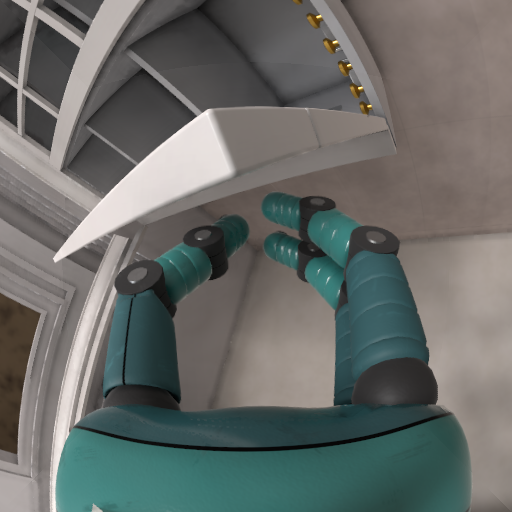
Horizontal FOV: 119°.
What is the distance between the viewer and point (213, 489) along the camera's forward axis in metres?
0.02

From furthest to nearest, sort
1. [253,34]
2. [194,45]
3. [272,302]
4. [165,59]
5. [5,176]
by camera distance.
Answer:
1. [272,302]
2. [5,176]
3. [253,34]
4. [194,45]
5. [165,59]

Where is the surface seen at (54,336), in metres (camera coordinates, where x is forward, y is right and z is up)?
(0.773, -0.869, -0.347)

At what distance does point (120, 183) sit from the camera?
91 mm

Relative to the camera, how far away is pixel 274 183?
1046 mm

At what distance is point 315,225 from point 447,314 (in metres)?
1.13

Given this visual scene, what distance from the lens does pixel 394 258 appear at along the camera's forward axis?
67 mm

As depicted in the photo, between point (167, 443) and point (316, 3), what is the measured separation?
14.93 inches

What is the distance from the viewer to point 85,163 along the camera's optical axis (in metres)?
0.75

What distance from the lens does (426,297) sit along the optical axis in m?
0.93

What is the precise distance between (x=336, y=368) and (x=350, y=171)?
2.998 ft

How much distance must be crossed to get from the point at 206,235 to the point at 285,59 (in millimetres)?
662

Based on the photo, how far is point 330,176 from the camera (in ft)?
2.97

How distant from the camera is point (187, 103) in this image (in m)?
0.40

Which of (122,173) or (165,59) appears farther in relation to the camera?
(122,173)

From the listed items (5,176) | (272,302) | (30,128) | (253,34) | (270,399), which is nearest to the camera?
(253,34)

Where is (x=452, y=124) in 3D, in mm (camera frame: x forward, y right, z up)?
(496, 587, 393)

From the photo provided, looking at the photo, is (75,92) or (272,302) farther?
(272,302)

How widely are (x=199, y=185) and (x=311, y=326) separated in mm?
1282

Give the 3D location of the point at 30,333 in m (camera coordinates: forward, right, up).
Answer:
(0.870, -1.192, -0.410)

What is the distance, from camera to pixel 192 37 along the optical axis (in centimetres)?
39.0

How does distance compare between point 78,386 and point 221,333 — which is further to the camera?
point 221,333

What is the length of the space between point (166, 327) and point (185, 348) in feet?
4.44
